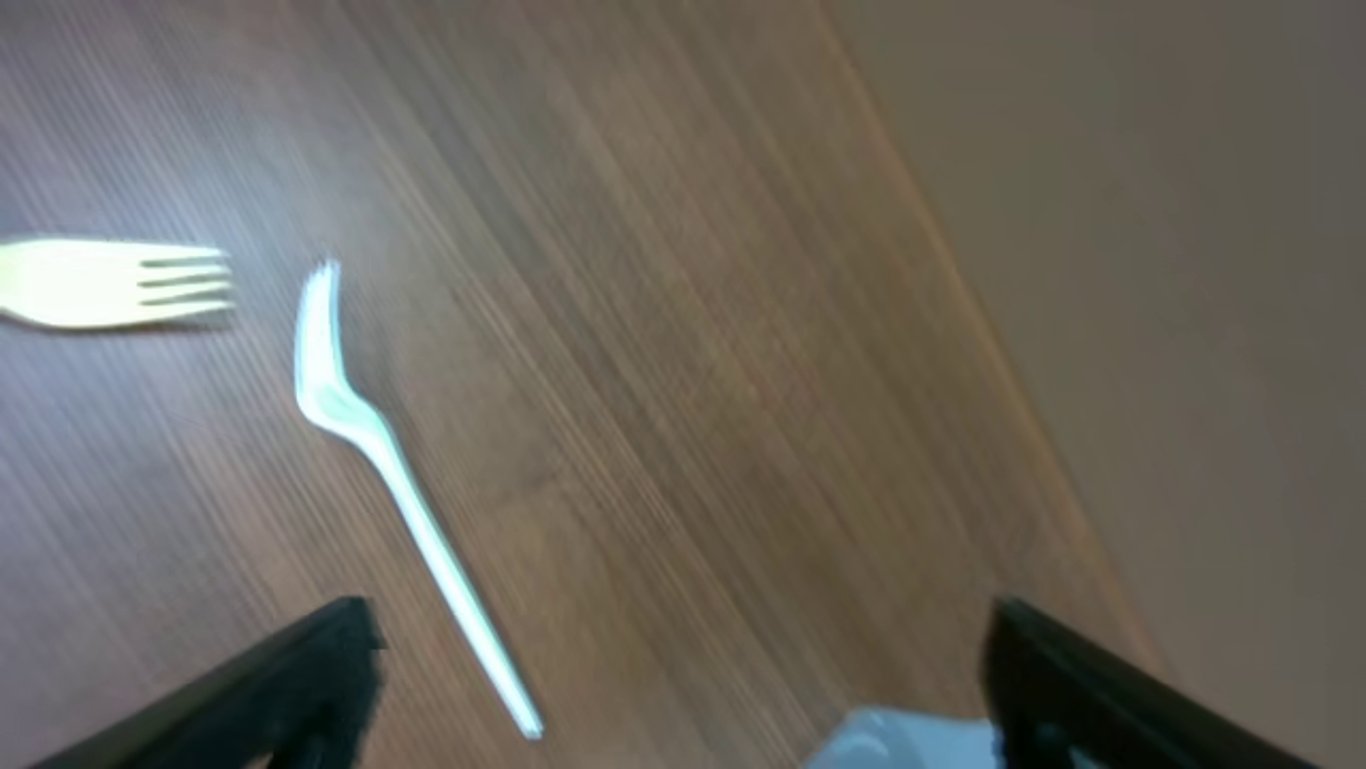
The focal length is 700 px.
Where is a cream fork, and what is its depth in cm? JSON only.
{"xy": [118, 283], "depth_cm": 20.2}
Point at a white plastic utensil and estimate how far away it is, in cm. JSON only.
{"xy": [415, 515], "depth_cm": 22.9}
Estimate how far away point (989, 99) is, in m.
0.358
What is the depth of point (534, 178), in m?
0.285
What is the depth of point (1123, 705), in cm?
6.6
